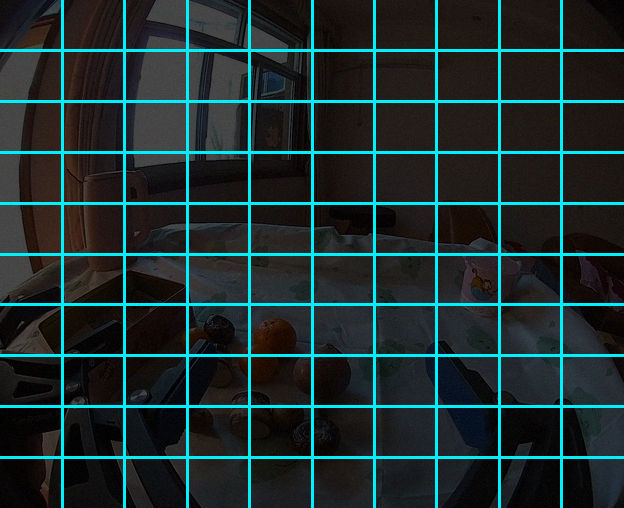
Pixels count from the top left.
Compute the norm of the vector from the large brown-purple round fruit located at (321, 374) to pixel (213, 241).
40.7 centimeters.
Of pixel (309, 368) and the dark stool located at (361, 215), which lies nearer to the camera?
Pixel (309, 368).
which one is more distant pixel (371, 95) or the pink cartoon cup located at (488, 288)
Pixel (371, 95).
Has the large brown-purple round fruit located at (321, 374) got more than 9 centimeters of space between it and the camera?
Yes.
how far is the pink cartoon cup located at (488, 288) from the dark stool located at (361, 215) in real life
179.3 centimeters.
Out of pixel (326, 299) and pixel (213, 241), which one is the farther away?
Pixel (213, 241).
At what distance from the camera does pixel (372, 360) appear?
24.6 centimeters.
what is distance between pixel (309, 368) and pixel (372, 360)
9.0 centimeters.
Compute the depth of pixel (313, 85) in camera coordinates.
201.1 centimeters.
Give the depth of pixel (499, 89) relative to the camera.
152.6 centimeters.
